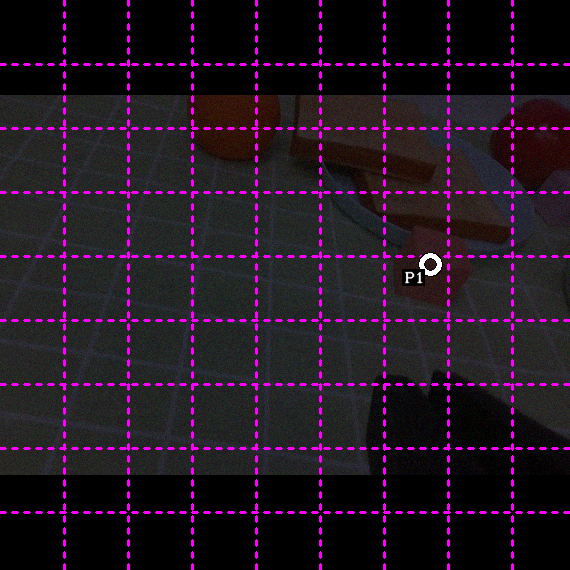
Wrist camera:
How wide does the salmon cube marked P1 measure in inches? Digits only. 1.9
